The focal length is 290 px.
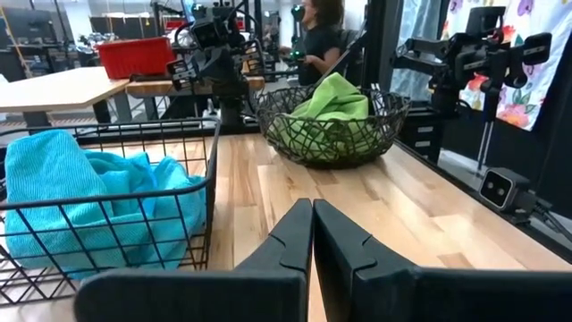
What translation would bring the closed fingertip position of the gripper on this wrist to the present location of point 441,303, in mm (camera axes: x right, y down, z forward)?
(9, -2, -74)

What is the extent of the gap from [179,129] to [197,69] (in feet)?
0.89

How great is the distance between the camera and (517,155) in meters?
2.03

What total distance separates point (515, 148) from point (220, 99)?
222.8 centimetres

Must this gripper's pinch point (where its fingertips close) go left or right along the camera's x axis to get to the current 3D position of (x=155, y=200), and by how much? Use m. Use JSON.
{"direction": "left", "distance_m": 0.148}

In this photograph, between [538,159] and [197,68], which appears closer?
[197,68]

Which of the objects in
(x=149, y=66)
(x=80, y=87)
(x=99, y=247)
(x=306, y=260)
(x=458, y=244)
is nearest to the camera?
(x=306, y=260)

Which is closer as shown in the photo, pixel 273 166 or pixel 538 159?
pixel 273 166

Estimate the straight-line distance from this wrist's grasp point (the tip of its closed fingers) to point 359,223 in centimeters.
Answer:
30.7

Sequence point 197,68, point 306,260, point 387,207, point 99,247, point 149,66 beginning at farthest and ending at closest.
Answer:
point 149,66, point 197,68, point 387,207, point 99,247, point 306,260

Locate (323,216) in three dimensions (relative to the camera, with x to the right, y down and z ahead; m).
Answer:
(0.011, 0.016, 0.087)

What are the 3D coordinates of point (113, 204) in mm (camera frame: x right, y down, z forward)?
(-179, 42, 294)

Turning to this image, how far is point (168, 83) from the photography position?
1.71 meters

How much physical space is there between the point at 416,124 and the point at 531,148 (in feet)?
5.40

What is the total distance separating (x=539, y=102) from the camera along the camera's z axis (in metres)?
1.82

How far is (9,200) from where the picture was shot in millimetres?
291

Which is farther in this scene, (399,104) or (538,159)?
(538,159)

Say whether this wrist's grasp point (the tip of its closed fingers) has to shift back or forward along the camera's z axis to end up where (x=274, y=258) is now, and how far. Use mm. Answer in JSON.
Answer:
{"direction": "back", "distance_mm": 46}

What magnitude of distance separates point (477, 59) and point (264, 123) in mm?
472

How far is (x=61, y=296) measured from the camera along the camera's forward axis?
0.29m

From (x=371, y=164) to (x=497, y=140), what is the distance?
2237mm

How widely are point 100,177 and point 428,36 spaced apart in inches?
118.83

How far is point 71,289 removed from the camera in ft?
0.97

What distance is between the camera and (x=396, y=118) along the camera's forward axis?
0.51 m

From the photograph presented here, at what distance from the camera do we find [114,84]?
66.83 inches

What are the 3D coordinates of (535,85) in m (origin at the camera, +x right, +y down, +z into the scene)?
(1.595, -0.503, 1.842)

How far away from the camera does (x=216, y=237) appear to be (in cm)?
37.3
